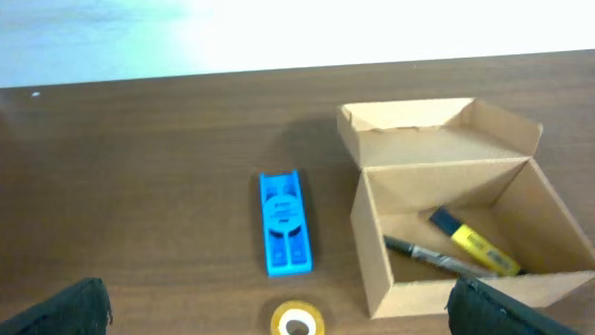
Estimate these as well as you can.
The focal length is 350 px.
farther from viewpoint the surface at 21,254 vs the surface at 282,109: the surface at 282,109
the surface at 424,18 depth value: 0.626 m
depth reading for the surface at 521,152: 0.414 m
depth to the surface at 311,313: 0.371 m
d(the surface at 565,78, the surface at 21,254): 0.916 m
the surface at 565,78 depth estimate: 0.646 m
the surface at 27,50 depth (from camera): 0.610 m
